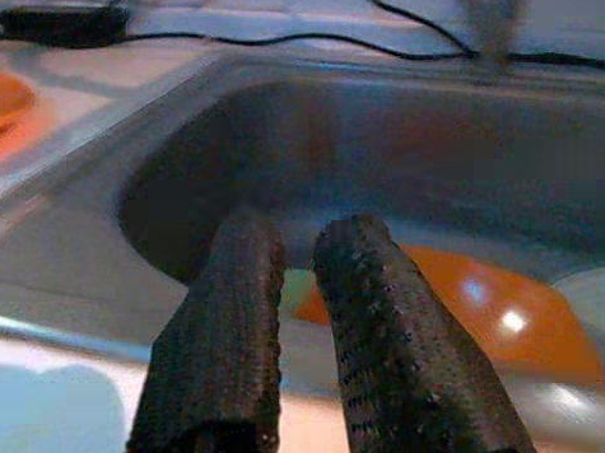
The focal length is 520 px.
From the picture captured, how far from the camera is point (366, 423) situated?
74 millimetres

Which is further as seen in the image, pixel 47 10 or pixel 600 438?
pixel 47 10

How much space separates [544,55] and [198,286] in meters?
0.560

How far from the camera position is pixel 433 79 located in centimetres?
48.8

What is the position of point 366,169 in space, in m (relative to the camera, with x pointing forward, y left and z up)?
(0.525, -0.064, 0.059)

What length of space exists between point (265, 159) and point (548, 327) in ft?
0.896

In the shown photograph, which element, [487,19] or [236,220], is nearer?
[236,220]

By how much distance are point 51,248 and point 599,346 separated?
0.405 m

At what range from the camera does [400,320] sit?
7.2cm

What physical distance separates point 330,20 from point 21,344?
1.613ft

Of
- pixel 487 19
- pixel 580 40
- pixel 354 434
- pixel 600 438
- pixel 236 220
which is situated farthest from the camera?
pixel 580 40

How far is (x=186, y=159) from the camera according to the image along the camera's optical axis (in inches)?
14.14

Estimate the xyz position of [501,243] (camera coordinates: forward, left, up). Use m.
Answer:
(0.532, -0.200, -0.017)

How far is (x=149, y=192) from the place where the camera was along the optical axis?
0.972ft

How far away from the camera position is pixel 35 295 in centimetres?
17.7

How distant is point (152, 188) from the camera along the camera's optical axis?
0.302 meters

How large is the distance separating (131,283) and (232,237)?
110 mm

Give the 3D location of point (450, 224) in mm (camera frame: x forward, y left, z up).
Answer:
(539, -151, 3)

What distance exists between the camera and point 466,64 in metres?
0.526

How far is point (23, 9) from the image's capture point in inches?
21.89

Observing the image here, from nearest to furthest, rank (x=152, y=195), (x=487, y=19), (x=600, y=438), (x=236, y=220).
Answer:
(x=236, y=220), (x=600, y=438), (x=152, y=195), (x=487, y=19)

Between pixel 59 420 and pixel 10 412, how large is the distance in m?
0.015

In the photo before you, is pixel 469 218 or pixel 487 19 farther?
pixel 469 218
